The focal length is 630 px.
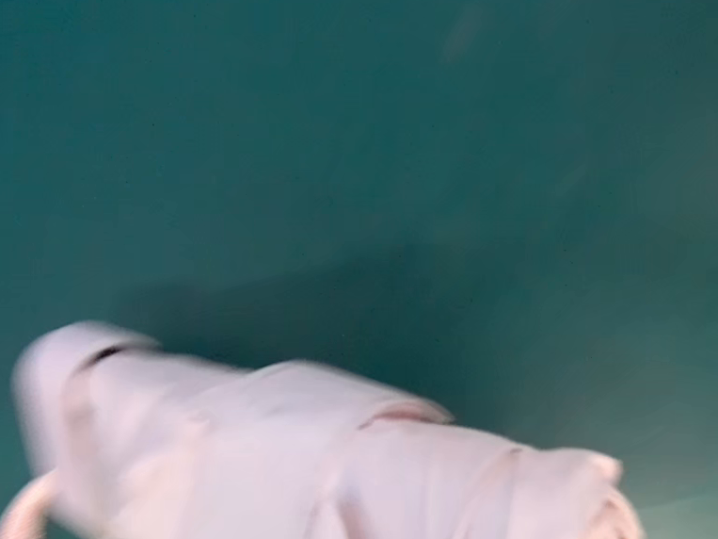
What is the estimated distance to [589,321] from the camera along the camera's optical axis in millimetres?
175

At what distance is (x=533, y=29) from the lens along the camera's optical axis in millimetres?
185

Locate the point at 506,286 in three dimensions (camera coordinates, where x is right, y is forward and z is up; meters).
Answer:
(0.043, 0.181, -0.005)

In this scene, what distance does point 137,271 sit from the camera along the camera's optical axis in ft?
0.670

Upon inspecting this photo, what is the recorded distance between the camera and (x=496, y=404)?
0.585ft

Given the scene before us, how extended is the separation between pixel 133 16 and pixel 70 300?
7.9 cm

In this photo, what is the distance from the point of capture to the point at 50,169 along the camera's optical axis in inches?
8.36

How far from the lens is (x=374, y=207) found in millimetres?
191

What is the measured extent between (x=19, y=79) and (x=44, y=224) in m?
0.040

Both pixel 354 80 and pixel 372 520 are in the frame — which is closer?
pixel 372 520

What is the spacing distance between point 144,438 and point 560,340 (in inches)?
4.36

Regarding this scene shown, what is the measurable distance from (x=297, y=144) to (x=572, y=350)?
0.097 m

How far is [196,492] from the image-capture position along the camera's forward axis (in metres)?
0.114

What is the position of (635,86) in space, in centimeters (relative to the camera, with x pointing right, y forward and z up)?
(7.7, 17.8, 4.6)

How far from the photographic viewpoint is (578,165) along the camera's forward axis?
0.179 metres

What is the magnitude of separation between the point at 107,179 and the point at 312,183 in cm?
6.1

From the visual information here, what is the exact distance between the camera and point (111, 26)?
8.32 inches

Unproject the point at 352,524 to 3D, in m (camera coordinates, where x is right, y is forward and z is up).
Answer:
(-0.001, 0.089, -0.035)

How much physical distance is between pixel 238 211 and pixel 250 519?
4.38 inches

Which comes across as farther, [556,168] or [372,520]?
[556,168]
